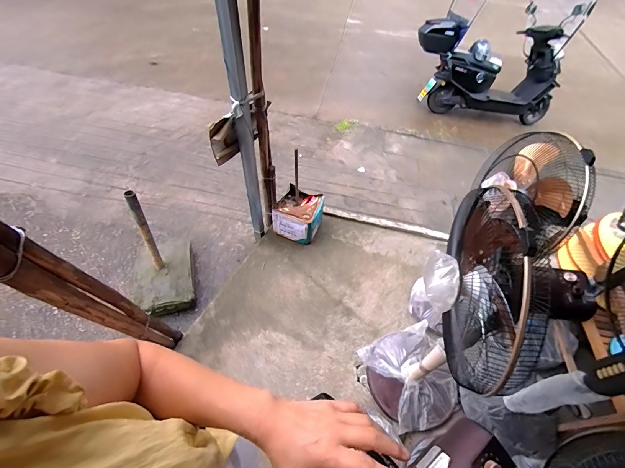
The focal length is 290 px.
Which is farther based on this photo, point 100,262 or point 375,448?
point 100,262

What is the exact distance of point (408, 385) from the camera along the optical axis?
120.6 cm

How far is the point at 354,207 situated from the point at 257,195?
127.0cm

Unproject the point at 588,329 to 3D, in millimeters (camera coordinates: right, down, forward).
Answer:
(1102, 383, 1166)

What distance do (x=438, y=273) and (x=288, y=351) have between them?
95.8 centimetres

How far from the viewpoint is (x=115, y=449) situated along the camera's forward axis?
0.702 ft

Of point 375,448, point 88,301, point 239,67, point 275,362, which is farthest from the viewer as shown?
point 275,362

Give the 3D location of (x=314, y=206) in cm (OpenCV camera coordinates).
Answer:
(1.4, -15.3, 161.4)

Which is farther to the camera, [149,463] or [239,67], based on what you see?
[239,67]

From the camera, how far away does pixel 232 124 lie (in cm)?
113.2

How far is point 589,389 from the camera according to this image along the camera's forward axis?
88.6cm

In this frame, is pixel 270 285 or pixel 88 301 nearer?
pixel 88 301

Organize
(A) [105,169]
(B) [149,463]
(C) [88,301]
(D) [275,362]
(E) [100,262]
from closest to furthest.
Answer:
(B) [149,463]
(C) [88,301]
(D) [275,362]
(E) [100,262]
(A) [105,169]

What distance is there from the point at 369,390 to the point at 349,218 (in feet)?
3.07

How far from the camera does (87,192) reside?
7.039ft

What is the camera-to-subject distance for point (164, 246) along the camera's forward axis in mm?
1812

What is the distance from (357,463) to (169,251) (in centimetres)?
175.2

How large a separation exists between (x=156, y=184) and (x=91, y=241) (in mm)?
745

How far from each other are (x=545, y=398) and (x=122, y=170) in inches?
114.42

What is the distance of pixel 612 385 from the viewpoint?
2.669 feet

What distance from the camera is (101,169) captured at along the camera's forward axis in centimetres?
233.6

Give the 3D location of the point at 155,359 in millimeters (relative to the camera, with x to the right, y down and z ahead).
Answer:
(-193, 155, 358)

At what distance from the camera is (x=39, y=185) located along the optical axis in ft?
6.73
